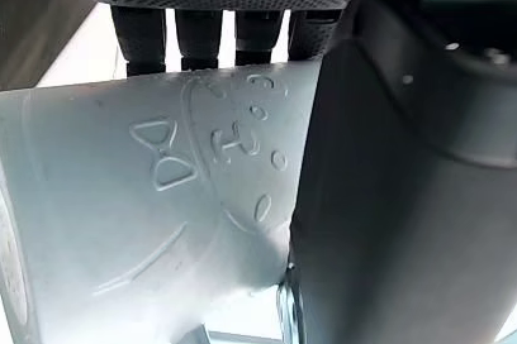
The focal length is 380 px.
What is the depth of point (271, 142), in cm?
9.9
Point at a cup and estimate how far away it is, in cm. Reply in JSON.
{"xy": [122, 251], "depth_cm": 7.9}
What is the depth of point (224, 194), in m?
0.089
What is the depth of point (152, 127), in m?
0.091
